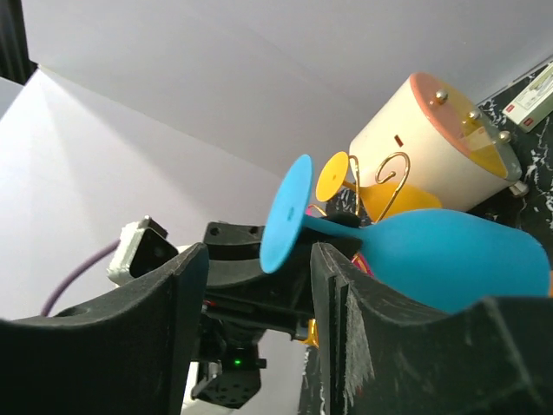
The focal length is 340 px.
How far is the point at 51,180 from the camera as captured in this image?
843mm

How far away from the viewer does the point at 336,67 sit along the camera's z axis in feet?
2.544

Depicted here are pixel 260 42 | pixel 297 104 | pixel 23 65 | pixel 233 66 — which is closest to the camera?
pixel 260 42

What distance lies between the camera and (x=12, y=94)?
3.168ft

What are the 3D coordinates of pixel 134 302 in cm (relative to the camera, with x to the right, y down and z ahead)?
(-3.3, 2.2, 7.9)

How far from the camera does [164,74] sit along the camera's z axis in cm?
88.2

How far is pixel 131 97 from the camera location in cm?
97.5

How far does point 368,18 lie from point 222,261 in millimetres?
627

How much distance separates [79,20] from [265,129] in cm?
51.5

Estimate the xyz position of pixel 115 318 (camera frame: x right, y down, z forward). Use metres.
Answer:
(-0.032, 0.022, 0.066)

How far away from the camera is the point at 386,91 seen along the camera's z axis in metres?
0.802

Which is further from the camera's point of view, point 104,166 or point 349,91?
point 104,166

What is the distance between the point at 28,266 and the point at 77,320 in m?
0.883

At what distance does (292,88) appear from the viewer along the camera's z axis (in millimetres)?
849

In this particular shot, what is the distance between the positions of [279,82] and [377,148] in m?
0.374

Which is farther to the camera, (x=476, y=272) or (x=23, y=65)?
(x=23, y=65)

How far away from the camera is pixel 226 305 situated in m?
0.252

